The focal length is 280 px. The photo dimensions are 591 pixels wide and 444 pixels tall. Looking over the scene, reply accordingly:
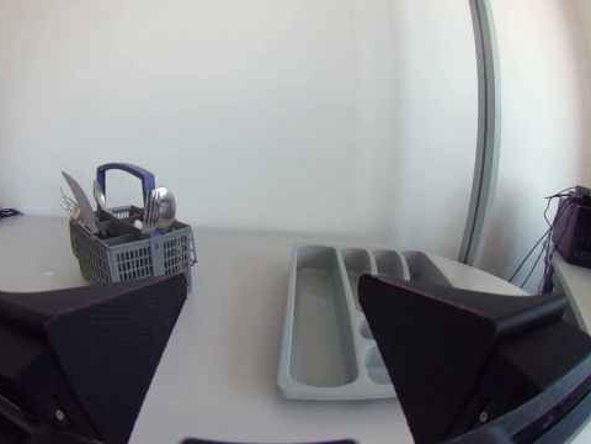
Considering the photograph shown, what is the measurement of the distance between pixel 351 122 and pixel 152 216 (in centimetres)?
61.9

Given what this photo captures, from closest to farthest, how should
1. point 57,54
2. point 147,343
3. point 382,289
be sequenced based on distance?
point 147,343 → point 382,289 → point 57,54

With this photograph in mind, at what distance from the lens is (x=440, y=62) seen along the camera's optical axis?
724mm

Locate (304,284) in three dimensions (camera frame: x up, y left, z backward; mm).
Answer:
(-118, -18, -522)

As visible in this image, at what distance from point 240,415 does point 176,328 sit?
0.170m

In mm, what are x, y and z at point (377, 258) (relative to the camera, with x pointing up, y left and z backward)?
(-75, -168, -556)

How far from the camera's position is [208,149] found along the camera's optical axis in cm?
74.2

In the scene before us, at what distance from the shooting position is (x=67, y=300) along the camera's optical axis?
46 millimetres

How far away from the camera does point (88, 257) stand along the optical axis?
13.90 inches

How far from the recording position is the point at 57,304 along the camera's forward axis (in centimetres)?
4.2

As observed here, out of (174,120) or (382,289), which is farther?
(174,120)

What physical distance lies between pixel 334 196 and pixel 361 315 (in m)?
0.487

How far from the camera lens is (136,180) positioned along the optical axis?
0.742 meters

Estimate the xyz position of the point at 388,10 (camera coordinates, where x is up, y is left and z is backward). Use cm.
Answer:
(65.8, -31.0, -66.4)

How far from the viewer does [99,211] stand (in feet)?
1.347

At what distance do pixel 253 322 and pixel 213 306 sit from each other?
0.075 meters

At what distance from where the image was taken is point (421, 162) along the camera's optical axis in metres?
0.813

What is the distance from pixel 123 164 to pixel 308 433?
0.446m

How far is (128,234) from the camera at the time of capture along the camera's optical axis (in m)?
0.362

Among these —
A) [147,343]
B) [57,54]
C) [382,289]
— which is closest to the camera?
[147,343]

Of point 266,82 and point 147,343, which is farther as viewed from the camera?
point 266,82

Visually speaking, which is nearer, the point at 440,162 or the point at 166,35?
the point at 166,35

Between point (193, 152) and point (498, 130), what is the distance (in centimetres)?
82.4
